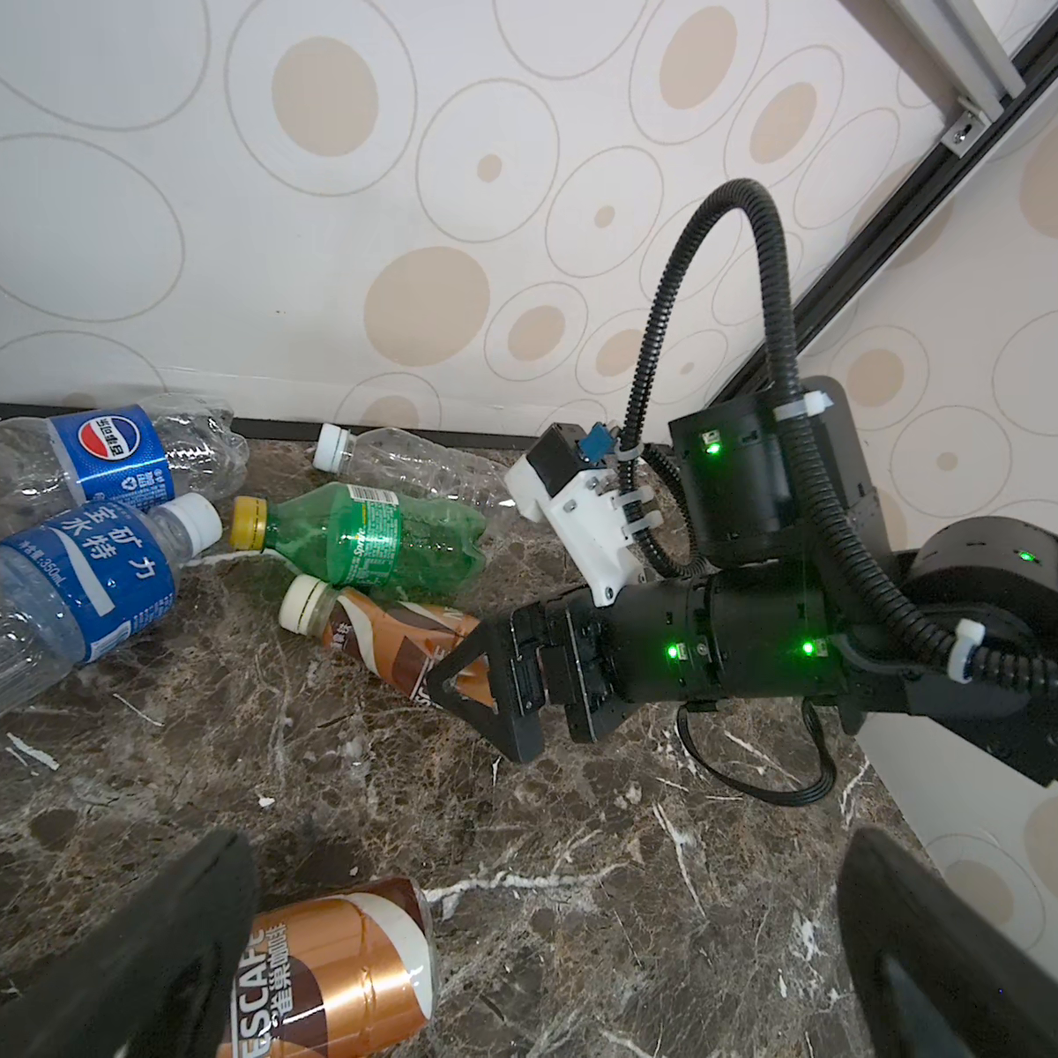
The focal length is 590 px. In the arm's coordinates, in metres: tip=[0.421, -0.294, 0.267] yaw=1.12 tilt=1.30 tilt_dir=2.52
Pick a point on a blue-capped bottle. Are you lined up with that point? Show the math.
Blue-capped bottle: pixel (158, 450)
Going straight down, the gripper lands at: (264, 1039)
Gap right in the picture ≈ -0.130 m
Gap up in the picture ≈ 0.235 m
Picture right, in the arm's axes = (cos(yaw), sin(yaw)) = (cos(1.12), sin(1.12)) = (0.436, 0.900)
Picture up, in the arm's axes = (-sin(yaw), cos(yaw)) = (-0.900, 0.436)
Move = gap right * picture right + gap up * picture up = -0.130 * (0.436, 0.900) + 0.235 * (-0.900, 0.436) = (-0.268, -0.015) m
Goal = tip + move = (0.421, -0.294) + (-0.268, -0.015) = (0.153, -0.309) m
Distance to move = sqrt((-0.268)^2 + (-0.015)^2) = 0.268 m
Lined up (within 0.02 m)? 0.268 >= 0.02, so no
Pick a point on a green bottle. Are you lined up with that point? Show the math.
Green bottle: pixel (382, 541)
Going straight down, the gripper lands at: (264, 1039)
Gap right in the picture ≈ 0.000 m
Gap up in the picture ≈ 0.228 m
Picture right, in the arm's axes = (cos(yaw), sin(yaw)) = (cos(1.12), sin(1.12)) = (0.436, 0.900)
Picture up, in the arm's axes = (-sin(yaw), cos(yaw)) = (-0.900, 0.436)
Move = gap right * picture right + gap up * picture up = 0.000 * (0.436, 0.900) + 0.228 * (-0.900, 0.436) = (-0.205, 0.099) m
Goal = tip + move = (0.421, -0.294) + (-0.205, 0.099) = (0.216, -0.195) m
Distance to move = sqrt((-0.205)^2 + 0.099^2) = 0.228 m
Lined up (within 0.02 m)? 0.228 >= 0.02, so no
